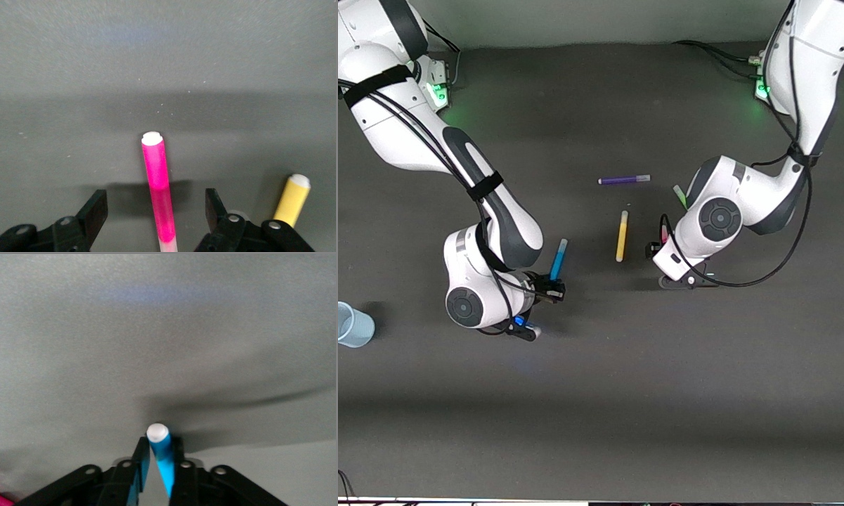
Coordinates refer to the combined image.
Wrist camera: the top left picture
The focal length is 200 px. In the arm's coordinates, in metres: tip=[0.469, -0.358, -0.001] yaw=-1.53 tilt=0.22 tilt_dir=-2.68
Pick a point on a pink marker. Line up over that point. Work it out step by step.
Pink marker: at (158, 184)
Spot straight below the gripper: (156, 205)
Gap right in the image ≈ 0.002 m
Gap up in the image ≈ 0.021 m
Image right, in the arm's axes = (cos(yaw), sin(yaw)) = (cos(-1.53), sin(-1.53)) = (0.041, -0.999)
Image up, in the arm's axes = (-sin(yaw), cos(yaw)) = (0.999, 0.041)
Move = gap right × image right + gap up × image up = 0.002 × (0.041, -0.999) + 0.021 × (0.999, 0.041) = (0.021, -0.001) m
Goal = tip + move = (0.469, -0.358) + (0.021, -0.001) = (0.490, -0.359) m
Distance to move = √(0.021² + (-0.001)²) = 0.021 m
Lined up before moving (within 0.02 m)? 0.021 ≥ 0.02, so no
